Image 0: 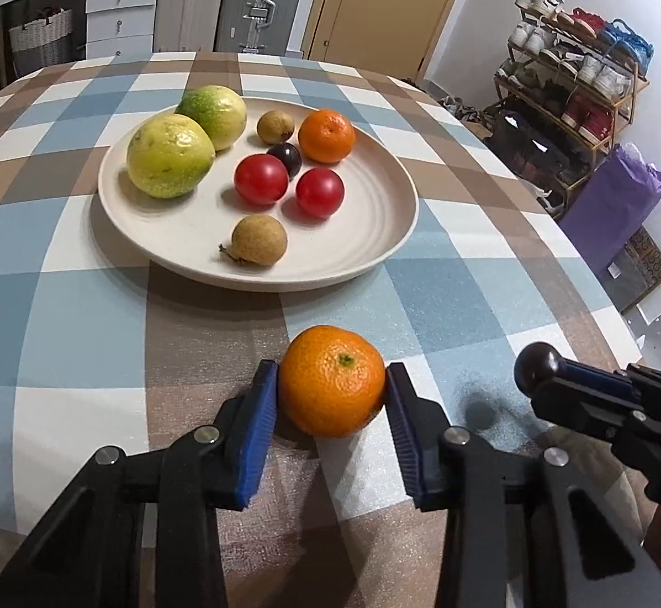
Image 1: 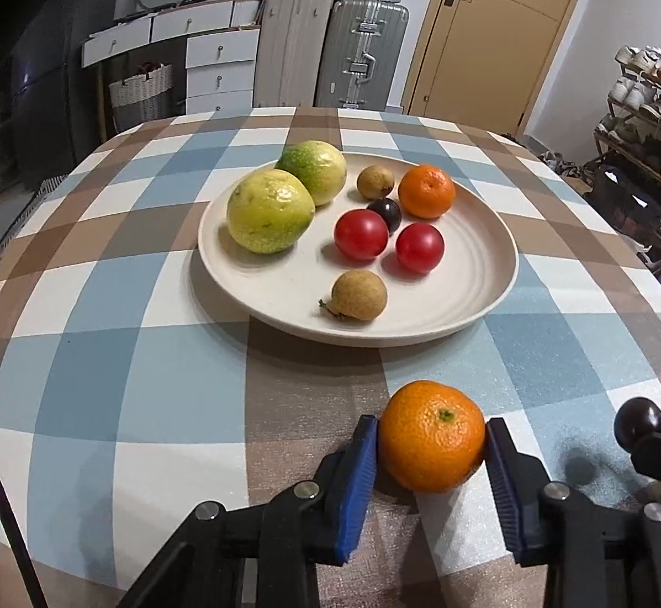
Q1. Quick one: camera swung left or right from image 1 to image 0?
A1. Right.

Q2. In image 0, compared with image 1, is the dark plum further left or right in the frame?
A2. Left.

